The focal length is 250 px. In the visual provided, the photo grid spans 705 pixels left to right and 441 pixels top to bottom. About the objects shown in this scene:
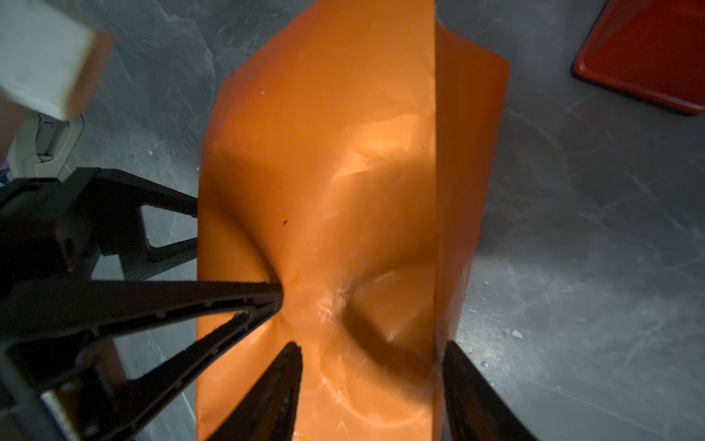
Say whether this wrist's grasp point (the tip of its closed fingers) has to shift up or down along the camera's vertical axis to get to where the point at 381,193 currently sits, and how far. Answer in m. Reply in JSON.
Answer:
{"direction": "up", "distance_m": 0.058}

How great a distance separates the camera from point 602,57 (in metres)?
0.12

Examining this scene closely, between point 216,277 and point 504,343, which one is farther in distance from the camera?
point 504,343

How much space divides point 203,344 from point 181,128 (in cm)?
21.9

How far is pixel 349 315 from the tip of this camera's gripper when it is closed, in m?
0.02

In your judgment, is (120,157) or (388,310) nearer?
(388,310)

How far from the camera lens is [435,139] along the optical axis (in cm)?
7.6

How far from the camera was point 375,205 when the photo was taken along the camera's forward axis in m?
0.09

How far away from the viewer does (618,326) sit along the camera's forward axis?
5.35 inches

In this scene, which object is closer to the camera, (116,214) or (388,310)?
(388,310)

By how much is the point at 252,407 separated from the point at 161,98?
0.991 ft

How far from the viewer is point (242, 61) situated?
214 mm

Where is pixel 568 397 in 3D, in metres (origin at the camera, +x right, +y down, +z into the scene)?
(0.121, 0.101, 0.146)

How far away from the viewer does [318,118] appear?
9.0 centimetres

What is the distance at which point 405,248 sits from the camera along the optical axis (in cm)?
9.0

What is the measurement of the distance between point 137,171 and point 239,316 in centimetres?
26.0

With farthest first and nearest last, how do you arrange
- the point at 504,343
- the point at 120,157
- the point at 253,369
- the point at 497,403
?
the point at 120,157
the point at 504,343
the point at 253,369
the point at 497,403

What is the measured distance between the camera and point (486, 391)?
0.07 meters

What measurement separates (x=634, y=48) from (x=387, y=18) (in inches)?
4.52

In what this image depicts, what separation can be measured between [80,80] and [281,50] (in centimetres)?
6.4

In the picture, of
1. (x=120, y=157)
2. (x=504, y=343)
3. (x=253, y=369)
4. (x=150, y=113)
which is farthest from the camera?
(x=120, y=157)

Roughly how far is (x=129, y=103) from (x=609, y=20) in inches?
15.91

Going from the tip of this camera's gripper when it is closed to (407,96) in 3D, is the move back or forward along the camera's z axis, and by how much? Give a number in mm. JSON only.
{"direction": "back", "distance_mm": 20}

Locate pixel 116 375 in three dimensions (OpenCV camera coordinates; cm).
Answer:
(-9.1, 5.5, 9.1)

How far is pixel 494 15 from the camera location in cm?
14.8

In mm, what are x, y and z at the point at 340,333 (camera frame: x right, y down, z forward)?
(-10, 49, 108)

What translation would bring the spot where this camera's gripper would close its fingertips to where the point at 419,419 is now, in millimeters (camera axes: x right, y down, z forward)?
(21, 24, 1)
